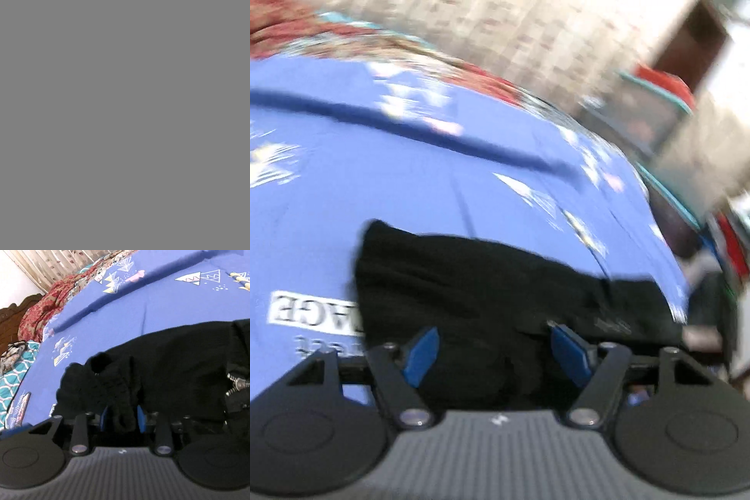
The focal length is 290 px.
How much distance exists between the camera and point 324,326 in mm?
187

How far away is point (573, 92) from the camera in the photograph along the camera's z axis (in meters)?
1.384

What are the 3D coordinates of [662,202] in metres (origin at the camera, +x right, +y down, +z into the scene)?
(0.588, -0.178, 0.913)

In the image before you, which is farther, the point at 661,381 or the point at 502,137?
the point at 502,137

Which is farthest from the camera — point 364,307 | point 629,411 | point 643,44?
point 643,44

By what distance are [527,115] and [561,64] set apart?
0.803 metres

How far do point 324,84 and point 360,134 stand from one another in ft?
0.581

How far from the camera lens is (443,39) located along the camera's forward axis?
106.1 cm

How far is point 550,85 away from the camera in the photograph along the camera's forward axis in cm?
134.6

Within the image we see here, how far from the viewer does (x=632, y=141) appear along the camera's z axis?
1.107 meters

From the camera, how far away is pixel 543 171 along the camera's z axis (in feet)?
2.392

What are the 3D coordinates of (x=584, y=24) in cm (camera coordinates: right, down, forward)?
(42.5, -115.1, 108.0)

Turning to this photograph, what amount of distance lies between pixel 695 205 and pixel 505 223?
2.505 ft

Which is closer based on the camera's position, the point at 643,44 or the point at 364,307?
the point at 364,307

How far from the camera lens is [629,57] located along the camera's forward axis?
1.227 meters

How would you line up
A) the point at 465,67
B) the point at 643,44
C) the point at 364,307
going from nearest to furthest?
1. the point at 364,307
2. the point at 465,67
3. the point at 643,44

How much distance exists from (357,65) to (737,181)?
1140mm

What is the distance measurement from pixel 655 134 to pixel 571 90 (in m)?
0.576

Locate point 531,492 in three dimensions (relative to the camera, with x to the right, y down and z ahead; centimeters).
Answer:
(0.5, 4.2, 3.6)

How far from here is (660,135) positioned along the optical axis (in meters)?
1.010

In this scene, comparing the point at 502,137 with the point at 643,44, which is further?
the point at 643,44

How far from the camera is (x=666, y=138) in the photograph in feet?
3.218

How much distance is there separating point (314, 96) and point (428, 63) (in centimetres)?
40.1
